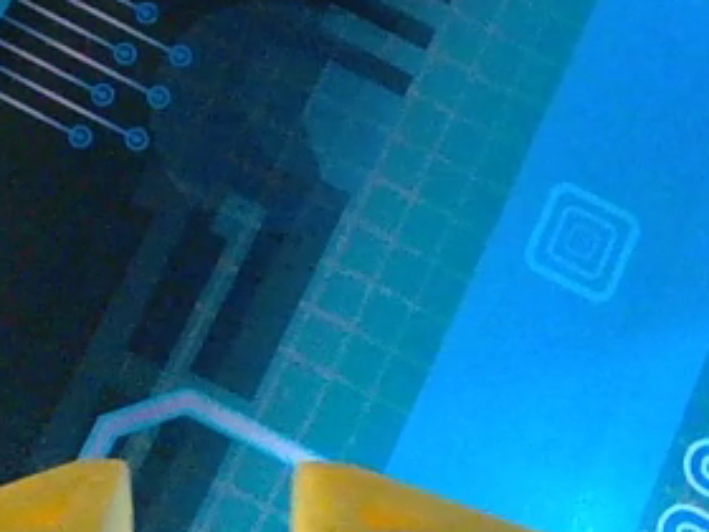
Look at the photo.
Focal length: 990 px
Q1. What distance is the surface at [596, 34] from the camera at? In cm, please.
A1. 82.1 centimeters

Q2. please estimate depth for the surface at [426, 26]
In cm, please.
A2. 79.0 centimeters

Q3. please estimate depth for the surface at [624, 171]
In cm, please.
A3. 82.1 centimeters

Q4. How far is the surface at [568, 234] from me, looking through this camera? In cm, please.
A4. 80.8 centimeters

